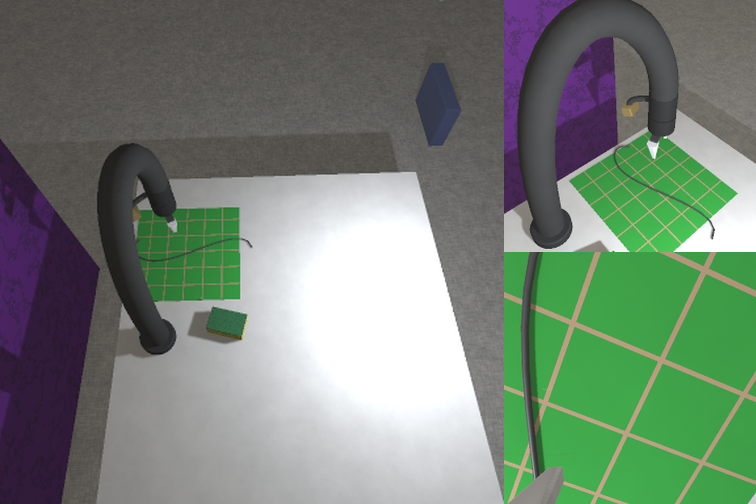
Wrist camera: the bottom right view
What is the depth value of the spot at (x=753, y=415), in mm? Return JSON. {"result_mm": 177}
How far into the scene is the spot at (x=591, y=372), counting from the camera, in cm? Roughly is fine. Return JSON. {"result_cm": 17}
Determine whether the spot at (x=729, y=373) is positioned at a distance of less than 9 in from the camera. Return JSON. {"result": true}
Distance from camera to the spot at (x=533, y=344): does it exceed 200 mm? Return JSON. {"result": false}
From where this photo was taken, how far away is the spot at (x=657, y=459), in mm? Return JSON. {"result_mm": 193}
